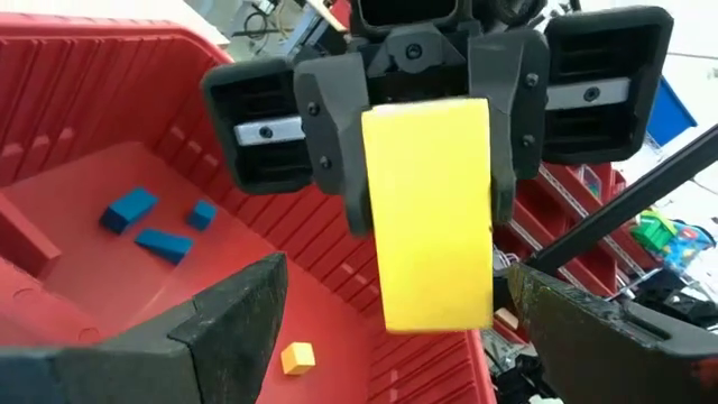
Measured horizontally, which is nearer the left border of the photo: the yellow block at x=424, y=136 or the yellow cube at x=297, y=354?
the yellow cube
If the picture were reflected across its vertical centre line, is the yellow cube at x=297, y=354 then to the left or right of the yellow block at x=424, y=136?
right
